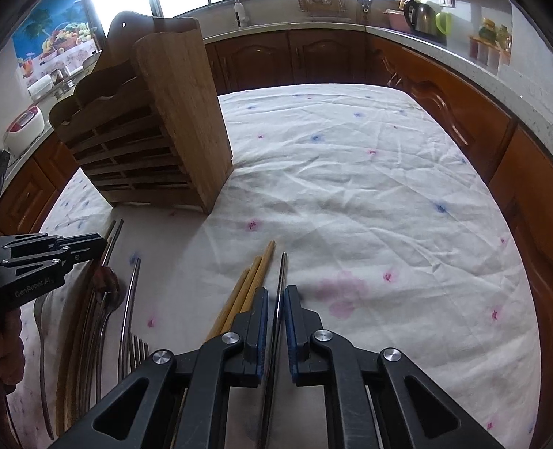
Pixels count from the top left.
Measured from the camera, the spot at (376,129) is 0.218 m away.
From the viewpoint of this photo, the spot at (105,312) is 0.129 m away.
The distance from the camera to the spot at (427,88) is 0.353 m.
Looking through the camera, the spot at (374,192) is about 0.162 m away.
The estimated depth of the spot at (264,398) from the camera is 0.090 m.
